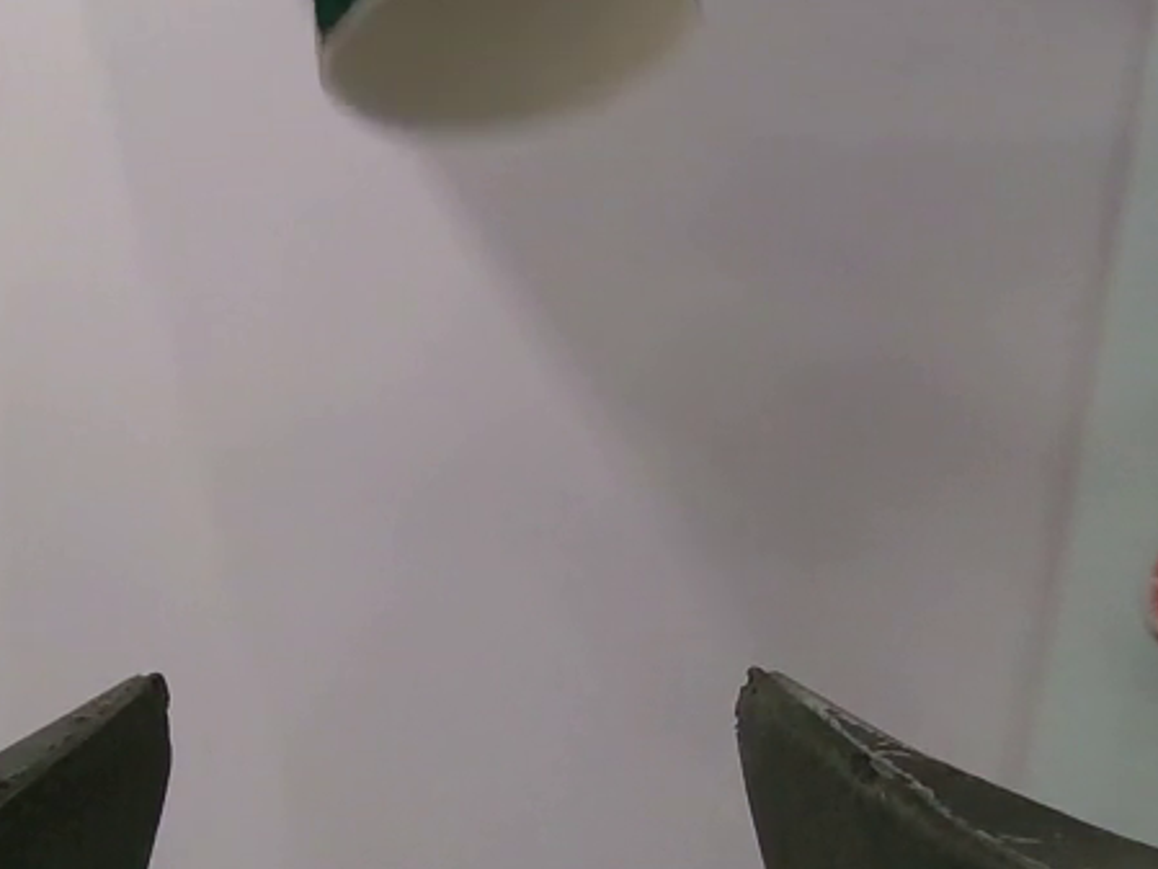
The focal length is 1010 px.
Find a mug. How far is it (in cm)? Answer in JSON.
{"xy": [439, 39], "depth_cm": 21.4}
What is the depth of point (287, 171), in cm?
65.0
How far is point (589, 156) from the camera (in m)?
0.678
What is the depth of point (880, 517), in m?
0.664
